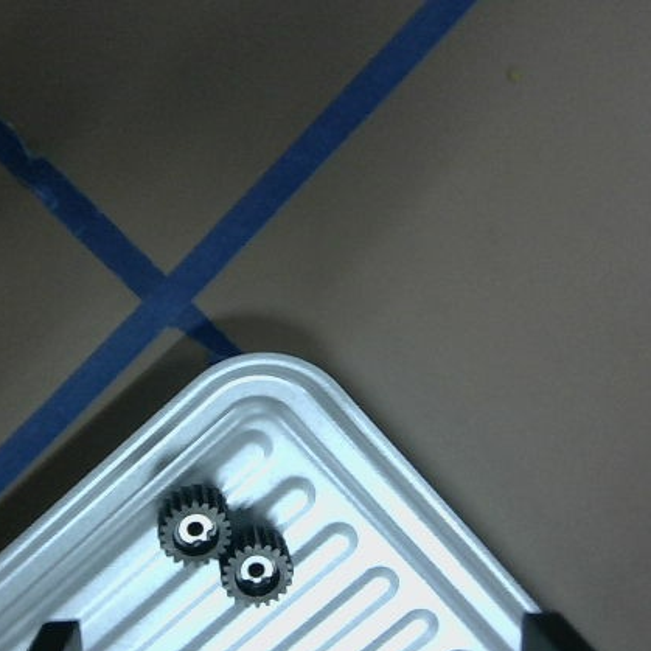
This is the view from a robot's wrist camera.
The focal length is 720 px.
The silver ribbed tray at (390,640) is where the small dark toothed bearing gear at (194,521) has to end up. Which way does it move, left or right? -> right
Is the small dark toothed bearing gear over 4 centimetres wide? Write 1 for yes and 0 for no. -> 0
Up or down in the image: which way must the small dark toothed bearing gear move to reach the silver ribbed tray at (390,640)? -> down
